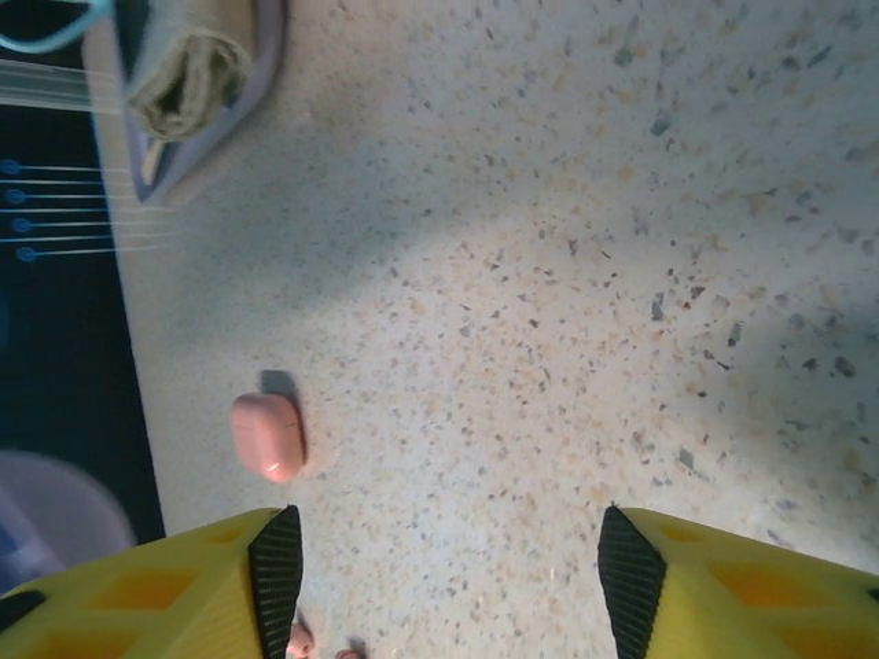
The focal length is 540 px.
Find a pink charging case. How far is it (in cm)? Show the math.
Pixel: (268, 435)
Opposite edges: (257, 392), (280, 482)
Size in pixels = sqrt((280 - 257)^2 + (482 - 392)^2) = 93 px
Physical size: about 4.6 cm
Depth = focal length * physical size / size in pixels = 540 * 4.6 / 93 = 26.7 cm
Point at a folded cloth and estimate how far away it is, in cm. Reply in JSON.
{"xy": [187, 76], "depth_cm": 20.9}
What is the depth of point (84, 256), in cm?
71.3
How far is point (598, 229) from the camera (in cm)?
12.0
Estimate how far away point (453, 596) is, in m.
0.187
